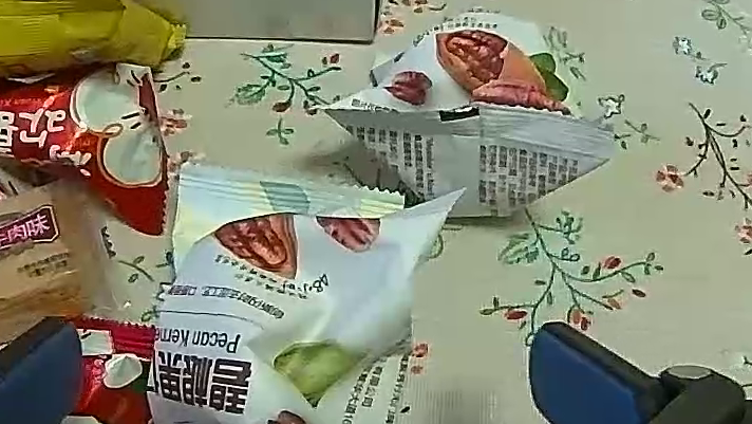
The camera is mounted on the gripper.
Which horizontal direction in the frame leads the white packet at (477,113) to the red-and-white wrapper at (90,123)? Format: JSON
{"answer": "left"}
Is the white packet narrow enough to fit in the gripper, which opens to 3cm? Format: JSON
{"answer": false}
